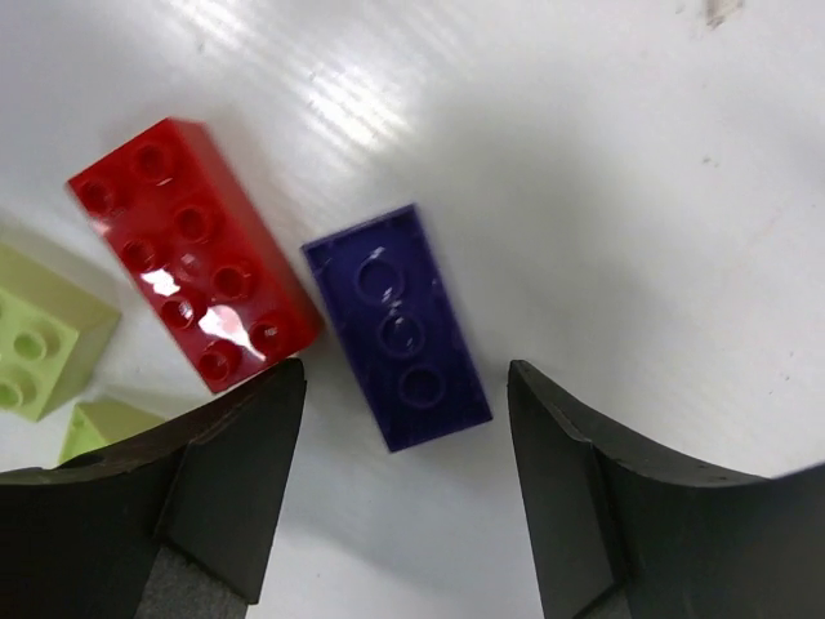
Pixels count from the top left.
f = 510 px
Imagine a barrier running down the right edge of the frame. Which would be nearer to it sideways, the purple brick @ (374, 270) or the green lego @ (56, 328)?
The purple brick.
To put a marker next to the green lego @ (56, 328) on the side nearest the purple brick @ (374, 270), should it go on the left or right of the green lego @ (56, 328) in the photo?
Right.
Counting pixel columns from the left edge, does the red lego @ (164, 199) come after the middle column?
No.
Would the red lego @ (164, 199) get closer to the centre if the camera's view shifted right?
No.
